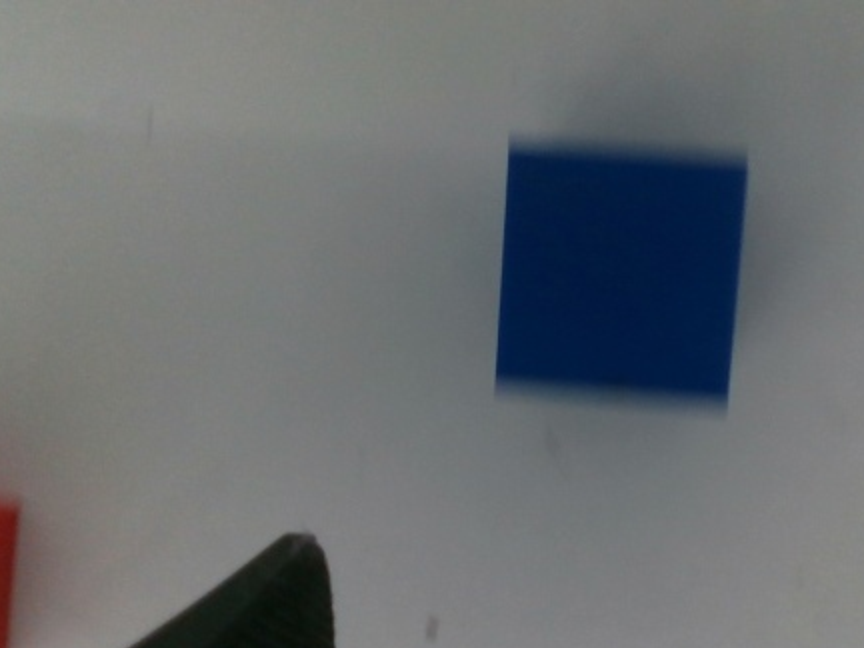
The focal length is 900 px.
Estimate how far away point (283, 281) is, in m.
0.25
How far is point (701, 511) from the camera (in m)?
0.24
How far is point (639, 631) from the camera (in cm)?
24.6
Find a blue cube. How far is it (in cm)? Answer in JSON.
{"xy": [623, 221], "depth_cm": 19.2}
